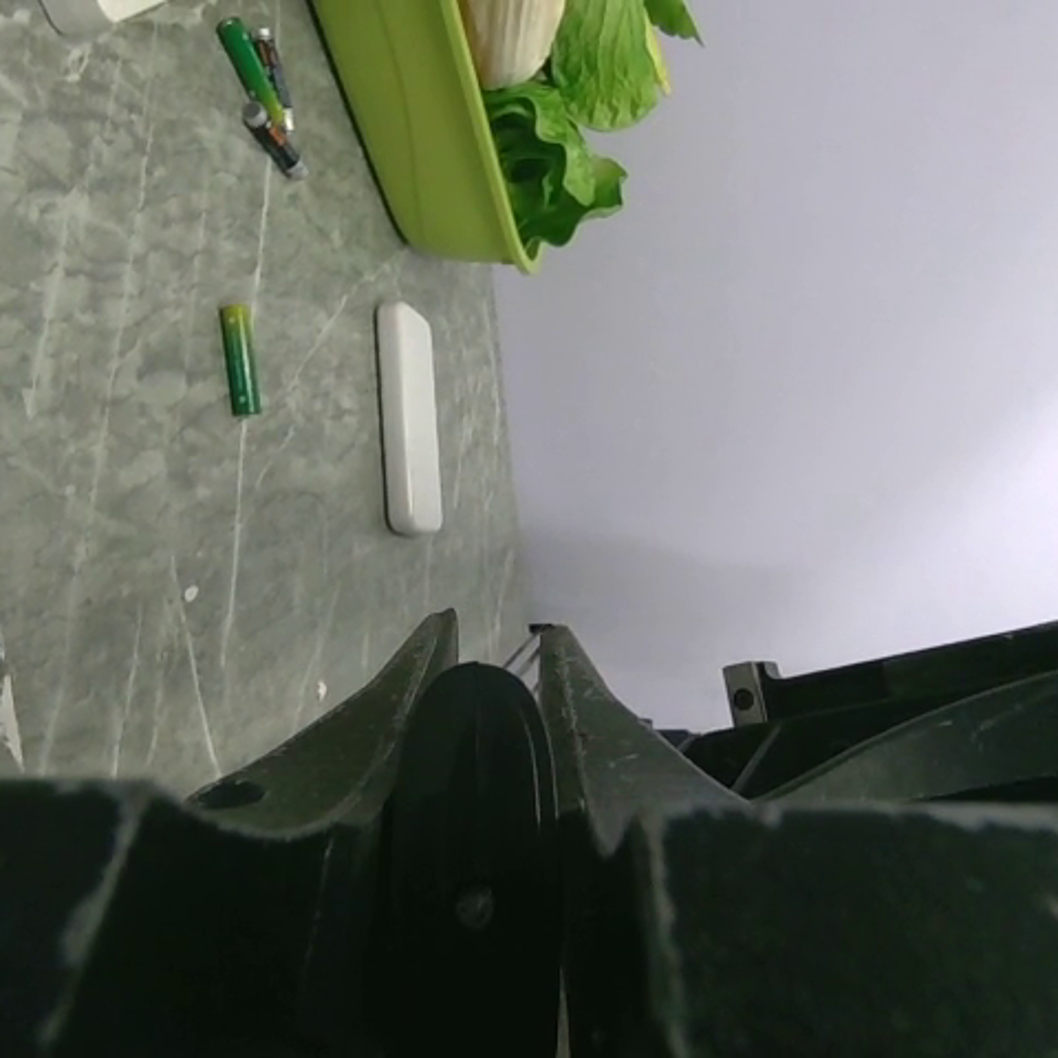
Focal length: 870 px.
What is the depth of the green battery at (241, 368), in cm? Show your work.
Physical span ≈ 4.4 cm
Edges: (233, 304), (247, 415)
Span in the image = √((247 − 233)² + (415 − 304)²) = 112 px
Depth = focal length × physical span / span in the image = 870 × 4.4 / 112 = 34.2 cm
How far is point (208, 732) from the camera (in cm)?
31.0
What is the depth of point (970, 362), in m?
0.746
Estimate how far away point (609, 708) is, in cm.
10.2
